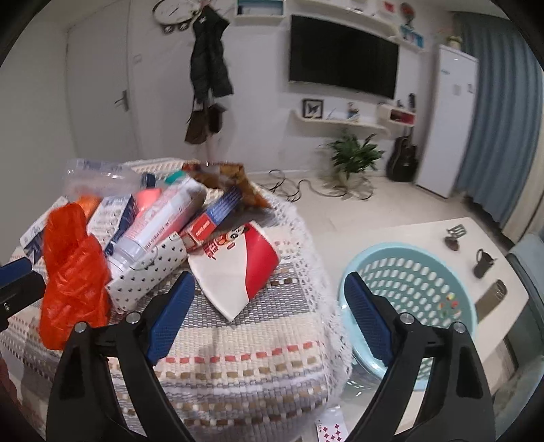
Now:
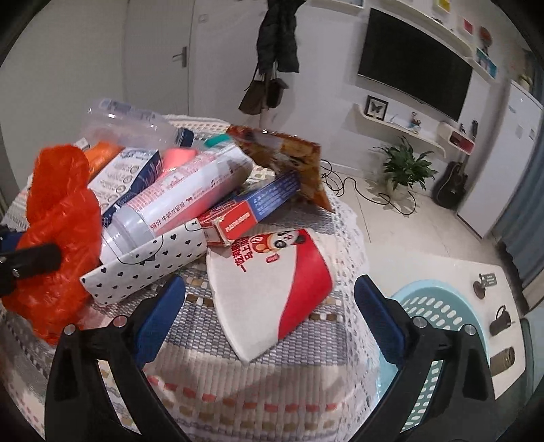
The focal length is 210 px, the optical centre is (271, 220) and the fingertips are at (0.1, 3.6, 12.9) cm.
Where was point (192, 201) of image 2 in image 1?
[169, 225]
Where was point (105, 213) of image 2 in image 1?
[106, 249]
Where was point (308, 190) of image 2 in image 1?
[249, 197]
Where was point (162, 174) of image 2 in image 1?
[139, 212]
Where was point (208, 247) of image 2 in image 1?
[188, 253]
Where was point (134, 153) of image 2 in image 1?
[112, 201]
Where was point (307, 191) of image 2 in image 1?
[249, 198]
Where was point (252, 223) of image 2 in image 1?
[213, 227]
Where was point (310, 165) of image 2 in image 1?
[241, 178]
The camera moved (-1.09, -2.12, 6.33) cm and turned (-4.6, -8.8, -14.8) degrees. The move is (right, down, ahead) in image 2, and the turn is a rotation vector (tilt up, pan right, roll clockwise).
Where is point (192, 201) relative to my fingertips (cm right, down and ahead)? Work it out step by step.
In image 1: (169, 225)
Lens distortion: too large to triangulate
Depth ≈ 15.6 cm
Right of the camera ≈ -6.2 cm
Down from the camera ≈ -1.5 cm
Offset = (right, down, depth) - fingertips = (-6.2, -1.5, 15.6) - (0.1, 3.6, 12.9) = (-6.3, -5.1, 2.7) cm
If I closed now, would that point be between the fingertips? no
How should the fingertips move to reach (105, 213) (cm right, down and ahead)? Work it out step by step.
In image 1: (106, 249)
Lens distortion: too large to triangulate
Depth ≈ 13.5 cm
Right of the camera ≈ -14.0 cm
Down from the camera ≈ -0.6 cm
Offset = (right, down, depth) - fingertips = (-14.0, -0.6, 13.5) - (0.1, 3.6, 12.9) = (-14.1, -4.2, 0.6) cm
If I closed now, would that point be between the fingertips? no
